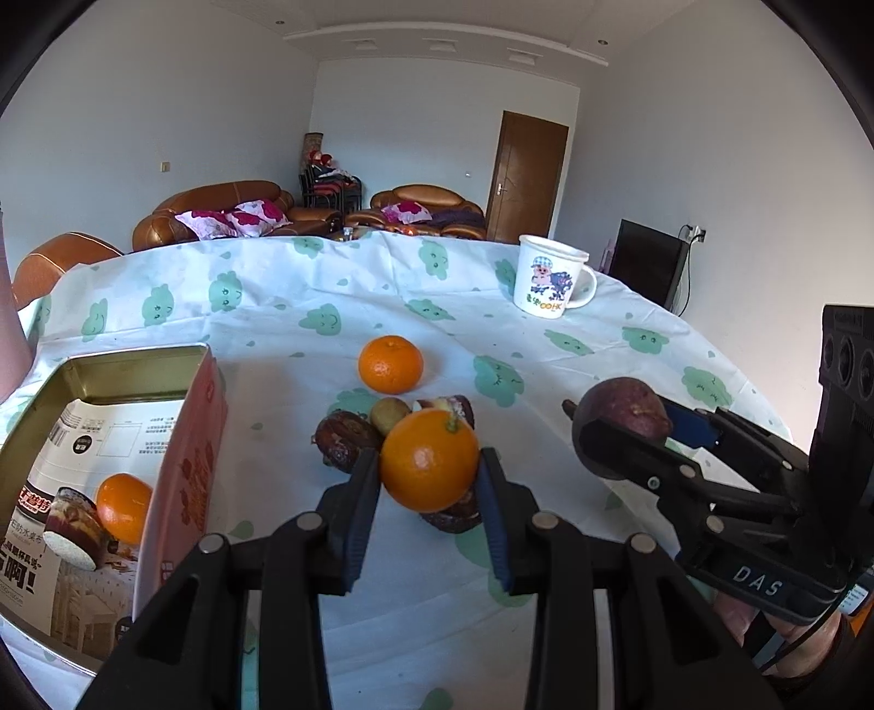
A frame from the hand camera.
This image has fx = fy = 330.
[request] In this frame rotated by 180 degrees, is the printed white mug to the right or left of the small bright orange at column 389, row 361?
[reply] Left.
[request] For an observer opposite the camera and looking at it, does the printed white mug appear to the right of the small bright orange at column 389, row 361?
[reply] No.
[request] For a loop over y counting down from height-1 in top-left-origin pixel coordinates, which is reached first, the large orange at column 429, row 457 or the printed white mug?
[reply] The large orange.
